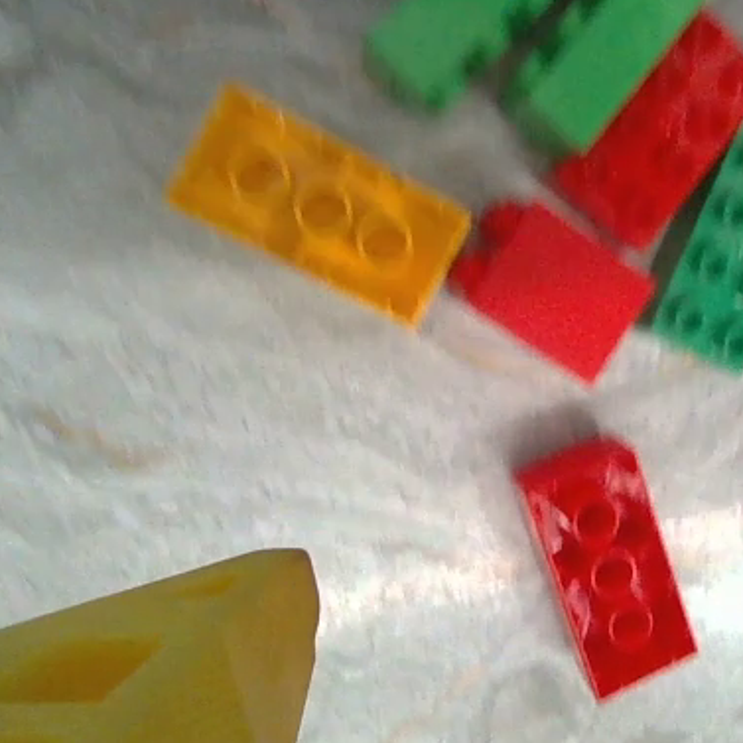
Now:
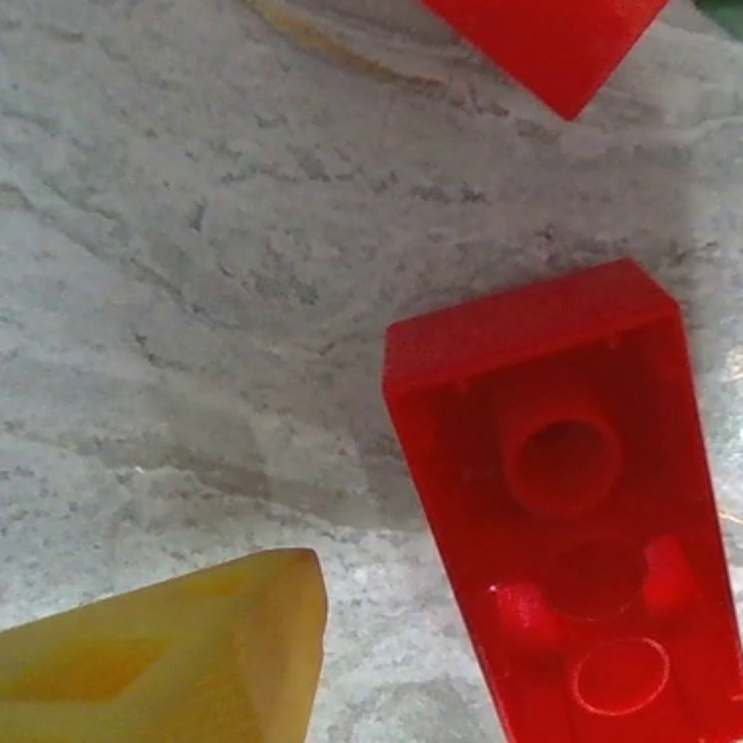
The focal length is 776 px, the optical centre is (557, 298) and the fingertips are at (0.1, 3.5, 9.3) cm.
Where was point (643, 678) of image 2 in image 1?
[641, 628]
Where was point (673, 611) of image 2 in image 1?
[651, 588]
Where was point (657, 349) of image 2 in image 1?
[629, 469]
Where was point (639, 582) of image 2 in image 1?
[634, 573]
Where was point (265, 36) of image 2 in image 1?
[456, 360]
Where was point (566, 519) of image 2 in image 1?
[600, 545]
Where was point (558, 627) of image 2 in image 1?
[601, 602]
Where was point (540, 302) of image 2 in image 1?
[578, 455]
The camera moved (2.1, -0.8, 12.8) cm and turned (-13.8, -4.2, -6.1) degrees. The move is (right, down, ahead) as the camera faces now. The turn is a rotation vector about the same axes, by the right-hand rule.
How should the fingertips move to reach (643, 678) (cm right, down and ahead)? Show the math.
In image 1: (641, 628)
Lens distortion: small
Corrected for the turn = (641, 628) rotated by (13.8, 4.2, 6.1) degrees = (667, 436)
Disparity in y = 436 − 678 = -242 px
Pixels from centre = 436 − 298 = 138 px
Depth = (focal length × move down − pixels from centre × move ahead) / disparity = (776 × (-0.8) − 138 × 12.8) / (-242) = (-620.8 − 1766.4) / (-242) = -2387.2 / (-242) = 9.9 cm
Right of the camera = (x − centre x) × depth / focal length = (643 − 557) × 9.9 / 776 = 1.1 cm
Down from the camera = (y − centre y) × depth / focal length = (678 − 298) × 9.9 / 776 = 4.8 cm
Offset = (right, down, depth) − fingertips = (1.1, 4.8, 9.9) − (0.1, 3.5, 9.3) = (1.0, 1.3, 0.6) cm
Between the fingers? maybe
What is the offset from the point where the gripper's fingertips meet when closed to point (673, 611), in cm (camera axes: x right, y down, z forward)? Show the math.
In image 1: (651, 588)
Lens distortion: small
Corrected for the turn = (651, 588) rotated by (13.8, 4.2, 6.1) degrees = (682, 402)
Disparity in y = 402 − 611 = -209 px
Pixels from centre = 402 − 298 = 104 px
Depth = (focal length × move down − pixels from centre × move ahead) / disparity = (776 × (-0.8) − 104 × 12.8) / (-209) = (-620.8 − 1331.2) / (-209) = -1952 / (-209) = 9.3 cm
Right of the camera = (x − centre x) × depth / focal length = (673 − 557) × 9.3 / 776 = 1.4 cm
Down from the camera = (y − centre y) × depth / focal length = (611 − 298) × 9.3 / 776 = 3.8 cm
Offset = (right, down, depth) − fingertips = (1.4, 3.8, 9.3) − (0.1, 3.5, 9.3) = (1.3, 0.3, 0.0) cm
Between the fingers? yes
